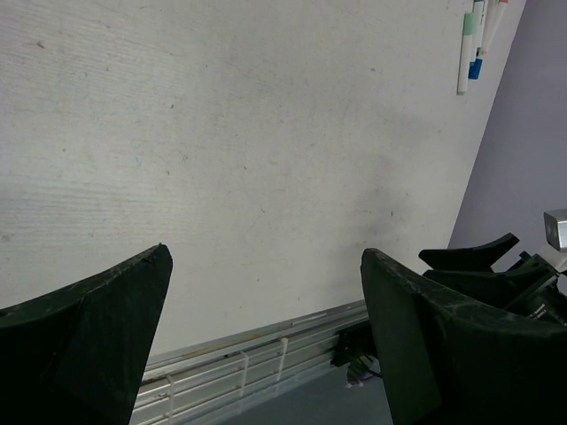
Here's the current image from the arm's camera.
<question>Tell me which of the spot at pixel (428,178) and the spot at pixel (205,39) sits nearer to the lens. Reply in plain English.</question>
<answer>The closer one is the spot at pixel (205,39).</answer>
<question>Find the distance between the spot at pixel (538,43) and the camera. I need it in centimeters. Reply in plain English.</question>
<answer>It's 67.6 centimetres away.</answer>
<question>closest to cam between the spot at pixel (98,227) and the spot at pixel (145,301)? Reply in plain English.</question>
<answer>Going with the spot at pixel (145,301).</answer>
